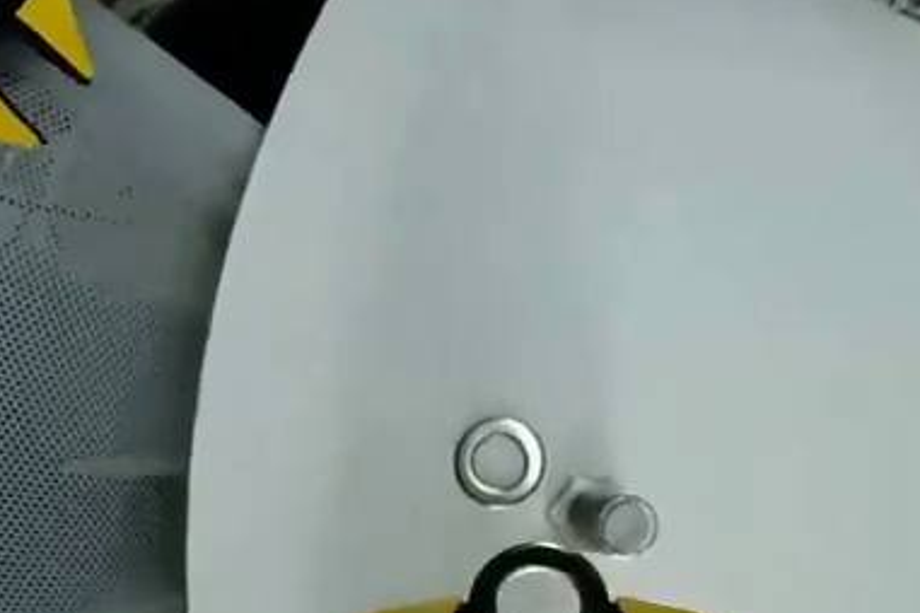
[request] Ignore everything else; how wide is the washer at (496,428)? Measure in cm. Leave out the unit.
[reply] 3.6
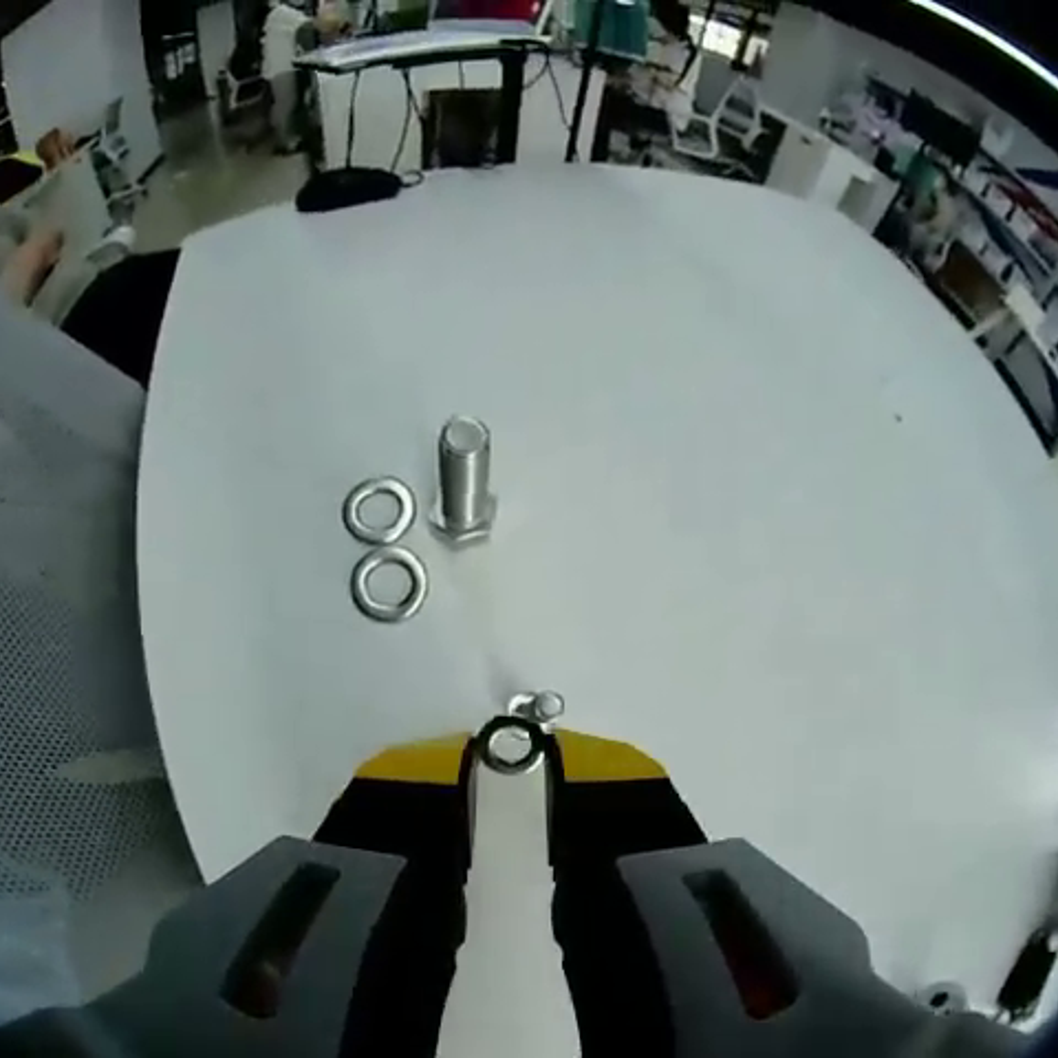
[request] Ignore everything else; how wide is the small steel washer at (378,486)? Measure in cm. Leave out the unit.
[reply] 3.6
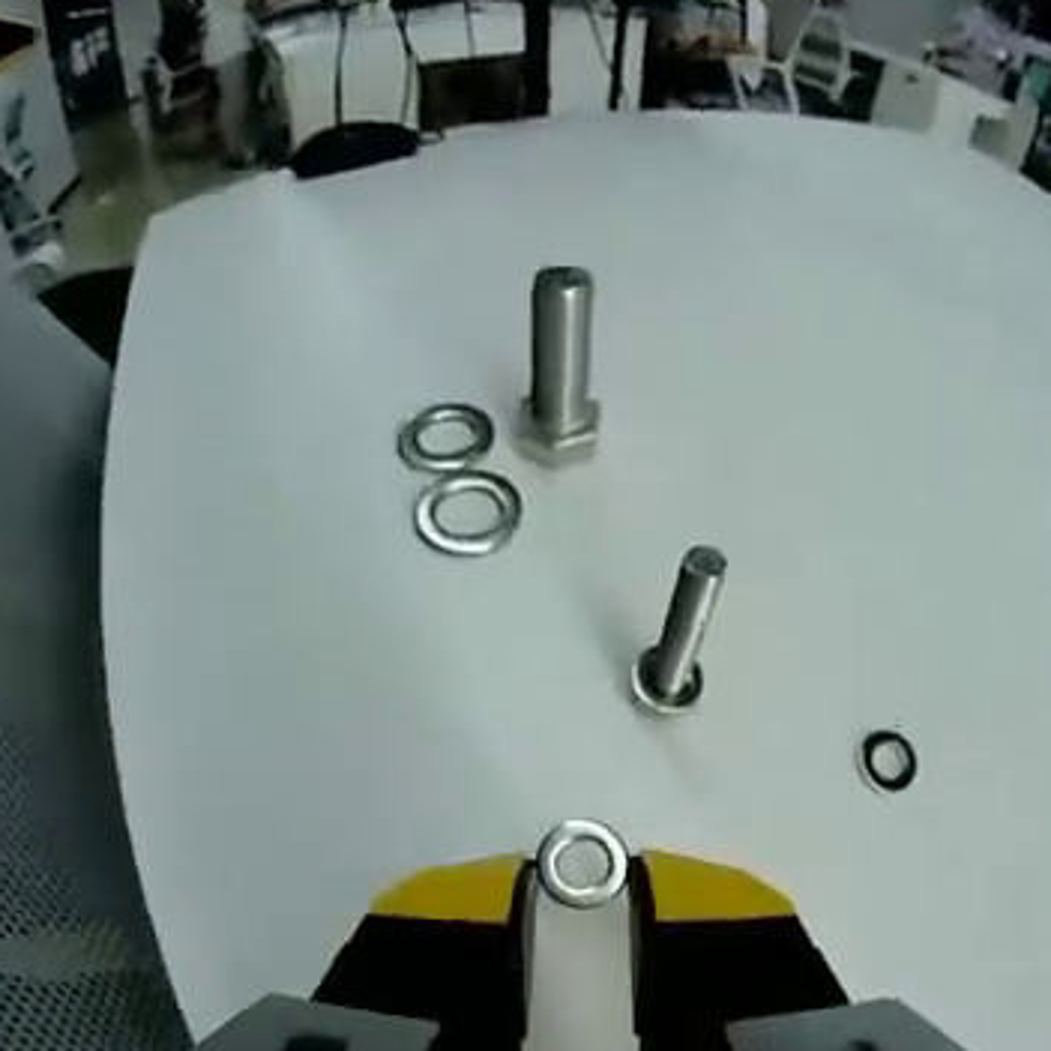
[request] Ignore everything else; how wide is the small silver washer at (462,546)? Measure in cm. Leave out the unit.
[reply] 3.5
